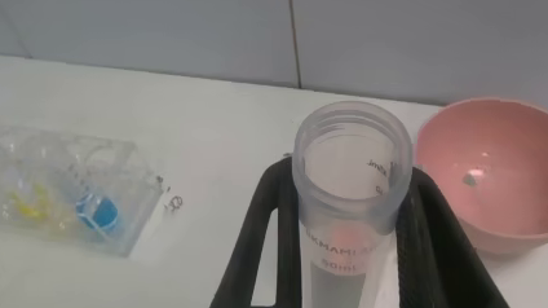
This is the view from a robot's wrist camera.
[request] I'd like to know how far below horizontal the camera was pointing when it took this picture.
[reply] about 47°
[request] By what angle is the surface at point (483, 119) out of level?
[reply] about 72°
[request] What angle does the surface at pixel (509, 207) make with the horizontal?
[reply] about 9°
